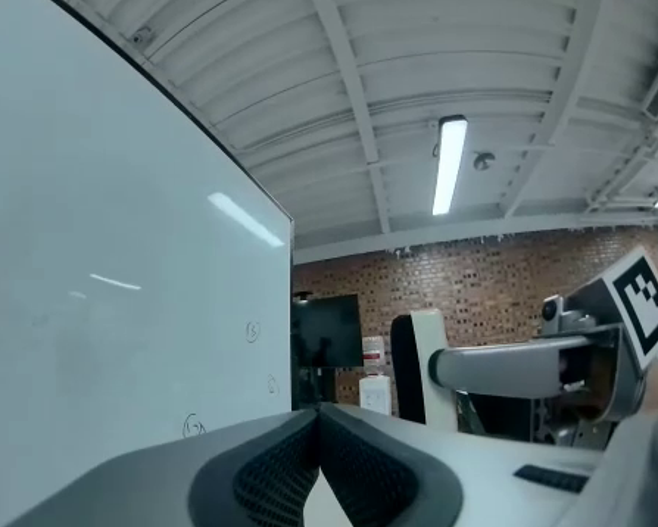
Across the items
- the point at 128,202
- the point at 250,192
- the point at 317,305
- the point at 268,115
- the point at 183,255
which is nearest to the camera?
the point at 128,202

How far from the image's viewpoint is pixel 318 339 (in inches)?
60.37

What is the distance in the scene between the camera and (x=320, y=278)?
2.19 metres

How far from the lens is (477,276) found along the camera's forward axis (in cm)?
176.8

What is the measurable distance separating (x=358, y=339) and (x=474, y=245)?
4.583 ft

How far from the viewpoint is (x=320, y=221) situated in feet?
7.00

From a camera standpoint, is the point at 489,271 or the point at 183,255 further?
the point at 489,271

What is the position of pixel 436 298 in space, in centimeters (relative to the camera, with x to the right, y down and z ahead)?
(92.6, 27.6, 180.1)

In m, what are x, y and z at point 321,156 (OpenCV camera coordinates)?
(-0.045, -0.743, 1.506)

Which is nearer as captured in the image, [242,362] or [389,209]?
[242,362]

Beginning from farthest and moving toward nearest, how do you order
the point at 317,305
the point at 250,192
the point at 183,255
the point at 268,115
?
the point at 317,305, the point at 268,115, the point at 250,192, the point at 183,255

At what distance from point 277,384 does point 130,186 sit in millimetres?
508

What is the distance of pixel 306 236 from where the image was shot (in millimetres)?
2330

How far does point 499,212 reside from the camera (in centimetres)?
190.3

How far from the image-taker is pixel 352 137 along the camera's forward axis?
1368 mm

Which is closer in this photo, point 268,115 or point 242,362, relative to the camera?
point 242,362

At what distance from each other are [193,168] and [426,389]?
46.8 centimetres

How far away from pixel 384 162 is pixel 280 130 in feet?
2.30

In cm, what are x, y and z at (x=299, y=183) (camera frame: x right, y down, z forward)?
(-21.9, -62.1, 168.7)

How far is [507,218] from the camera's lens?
1.86 metres

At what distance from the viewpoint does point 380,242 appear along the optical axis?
2140 mm

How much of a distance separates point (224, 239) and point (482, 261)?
6.865 ft

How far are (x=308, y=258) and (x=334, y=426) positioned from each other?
224.0 cm
